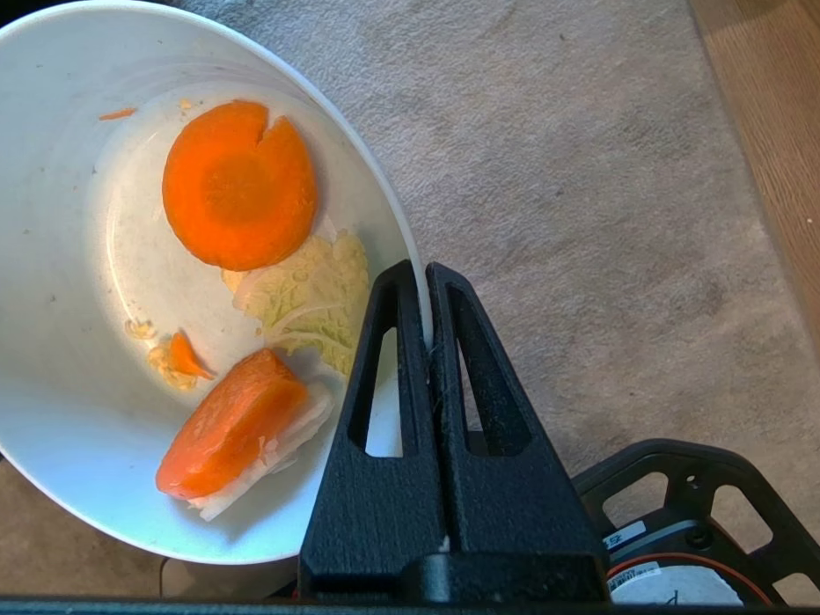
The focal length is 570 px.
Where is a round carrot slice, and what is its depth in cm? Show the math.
Pixel: (238, 176)
Edge pixels: (218, 107), (258, 266)
Size in the image = √((258 - 218)² + (266 - 107)²) = 164 px
Physical size ≈ 4.1 cm
Depth = focal length × physical size / size in the image = 570 × 4.1 / 164 = 14.2 cm
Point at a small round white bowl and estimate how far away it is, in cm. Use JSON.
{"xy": [47, 255], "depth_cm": 14.9}
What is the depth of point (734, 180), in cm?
70.0
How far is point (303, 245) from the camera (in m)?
0.149
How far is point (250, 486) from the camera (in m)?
0.140
